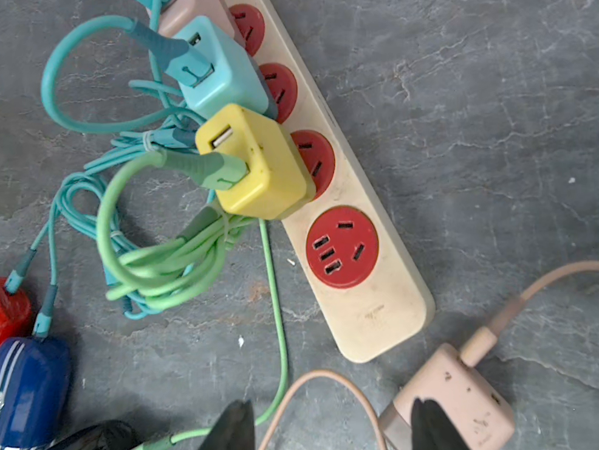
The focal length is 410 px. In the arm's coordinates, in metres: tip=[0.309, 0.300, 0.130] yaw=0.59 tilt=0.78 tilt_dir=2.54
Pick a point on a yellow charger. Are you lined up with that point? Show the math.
Yellow charger: pixel (260, 168)
Spot straight below the gripper: (416, 356)
Offset right in the image ≈ -0.045 m
Offset up in the image ≈ 0.072 m
Image right, in the arm's axes = (cos(yaw), sin(yaw)) = (cos(0.59), sin(0.59)) = (0.831, 0.556)
Image up, in the arm's axes = (-sin(yaw), cos(yaw)) = (-0.556, 0.831)
Move = offset right · image right + offset up · image up = -0.045 · (0.831, 0.556) + 0.072 · (-0.556, 0.831) = (-0.077, 0.035) m
Goal = tip + move = (0.309, 0.300) + (-0.077, 0.035) = (0.232, 0.335) m
Length of the move = √((-0.077)² + 0.035²) = 0.085 m
Lined up (within 0.02 m)? 0.085 ≥ 0.02, so no
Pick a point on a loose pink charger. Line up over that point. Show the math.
Loose pink charger: pixel (462, 392)
Spot straight below the gripper: (416, 356)
Offset right in the image ≈ 0.023 m
Offset up in the image ≈ -0.008 m
Image right, in the arm's axes = (cos(yaw), sin(yaw)) = (cos(0.59), sin(0.59)) = (0.831, 0.556)
Image up, in the arm's axes = (-sin(yaw), cos(yaw)) = (-0.556, 0.831)
Move = offset right · image right + offset up · image up = 0.023 · (0.831, 0.556) + (-0.008) · (-0.556, 0.831) = (0.024, 0.006) m
Goal = tip + move = (0.309, 0.300) + (0.024, 0.006) = (0.333, 0.306) m
Length of the move = √(0.024² + 0.006²) = 0.025 m
Lined up before the move (within 0.02 m)? 0.025 ≥ 0.02, so no
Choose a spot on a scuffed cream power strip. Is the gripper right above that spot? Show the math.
Scuffed cream power strip: pixel (376, 312)
Spot straight below the gripper: (416, 356)
Offset right in the image ≈ -0.012 m
Offset up in the image ≈ 0.021 m
Image right, in the arm's axes = (cos(yaw), sin(yaw)) = (cos(0.59), sin(0.59)) = (0.831, 0.556)
Image up, in the arm's axes = (-sin(yaw), cos(yaw)) = (-0.556, 0.831)
Move = offset right · image right + offset up · image up = -0.012 · (0.831, 0.556) + 0.021 · (-0.556, 0.831) = (-0.022, 0.011) m
Goal = tip + move = (0.309, 0.300) + (-0.022, 0.011) = (0.287, 0.311) m
Length of the move = √((-0.022)² + 0.011²) = 0.025 m
Lined up (within 0.02 m)? 0.025 ≥ 0.02, so no
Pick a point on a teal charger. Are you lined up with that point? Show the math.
Teal charger: pixel (225, 77)
Spot straight below the gripper: (416, 356)
Offset right in the image ≈ -0.064 m
Offset up in the image ≈ 0.111 m
Image right, in the arm's axes = (cos(yaw), sin(yaw)) = (cos(0.59), sin(0.59)) = (0.831, 0.556)
Image up, in the arm's axes = (-sin(yaw), cos(yaw)) = (-0.556, 0.831)
Move = offset right · image right + offset up · image up = -0.064 · (0.831, 0.556) + 0.111 · (-0.556, 0.831) = (-0.115, 0.057) m
Goal = tip + move = (0.309, 0.300) + (-0.115, 0.057) = (0.194, 0.357) m
Length of the move = √((-0.115)² + 0.057²) = 0.128 m
Lined up (within 0.02 m)? 0.128 ≥ 0.02, so no
